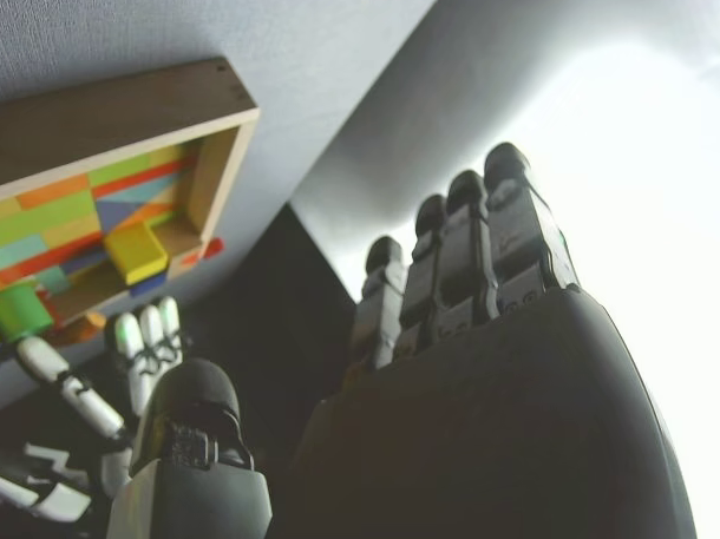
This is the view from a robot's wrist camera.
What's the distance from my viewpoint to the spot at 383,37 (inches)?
The camera is 10.0 inches from the spot at 383,37.
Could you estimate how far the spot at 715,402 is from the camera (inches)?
About 15.8 inches from the camera.
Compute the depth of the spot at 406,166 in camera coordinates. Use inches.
I'd say 19.0 inches.
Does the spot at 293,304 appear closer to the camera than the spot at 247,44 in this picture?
no
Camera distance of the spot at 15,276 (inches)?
It's 9.7 inches away.
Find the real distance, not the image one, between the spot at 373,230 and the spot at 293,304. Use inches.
approx 12.3 inches
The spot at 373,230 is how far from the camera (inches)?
22.0 inches, roughly.
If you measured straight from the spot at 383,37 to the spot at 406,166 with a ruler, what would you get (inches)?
Looks like 9.2 inches.
